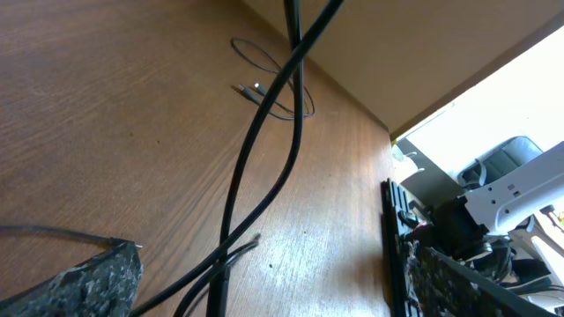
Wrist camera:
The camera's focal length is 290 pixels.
Relative to the camera, the spot at pixel 308,274 sits at a depth of 37.4 cm.
The distance between the lens and the spot at pixel 70,170 is 27.1 cm.
Measured from the camera, the spot at pixel 364,79 is 89.8 cm away.
Relative to the camera, the spot at pixel 294,249 sits at a depth of 38.5 cm.
Between the spot at pixel 470,107 and the spot at pixel 443,78, the greater distance from the camera belongs to the spot at pixel 470,107.
The depth of the spot at pixel 48,257 is 22.3 cm.
The direct distance between the spot at pixel 70,170 and the spot at pixel 470,107 works out to 250.7 cm.
